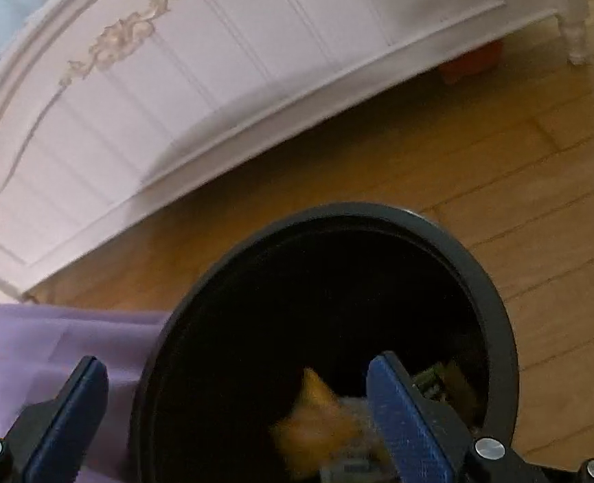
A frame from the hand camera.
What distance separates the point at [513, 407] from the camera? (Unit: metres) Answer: About 0.170 metres
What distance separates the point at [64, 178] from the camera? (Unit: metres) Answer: About 0.957 metres
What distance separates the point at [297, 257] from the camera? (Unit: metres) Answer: About 0.349 metres
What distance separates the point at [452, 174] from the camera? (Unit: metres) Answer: About 0.862 metres
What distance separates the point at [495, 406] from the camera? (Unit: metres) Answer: About 0.172 metres
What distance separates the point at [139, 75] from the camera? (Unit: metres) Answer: About 0.800 metres
